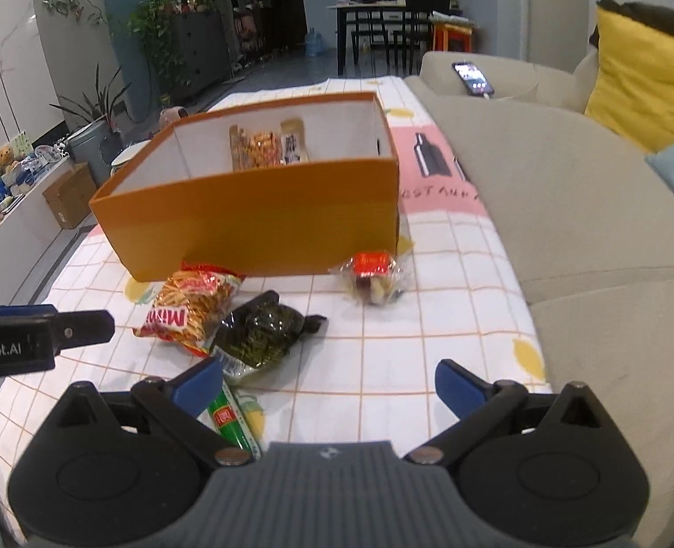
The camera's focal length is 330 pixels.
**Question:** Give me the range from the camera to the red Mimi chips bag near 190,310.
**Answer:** 0.239 m.

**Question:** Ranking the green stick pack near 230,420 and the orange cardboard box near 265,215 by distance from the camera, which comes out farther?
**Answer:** The orange cardboard box.

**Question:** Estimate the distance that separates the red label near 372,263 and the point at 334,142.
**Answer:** 0.240 m.

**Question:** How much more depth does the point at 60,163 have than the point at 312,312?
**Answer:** 0.965 m.

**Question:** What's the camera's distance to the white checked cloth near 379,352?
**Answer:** 0.249 m.

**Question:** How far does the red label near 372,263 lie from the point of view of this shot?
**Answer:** 0.256 m.

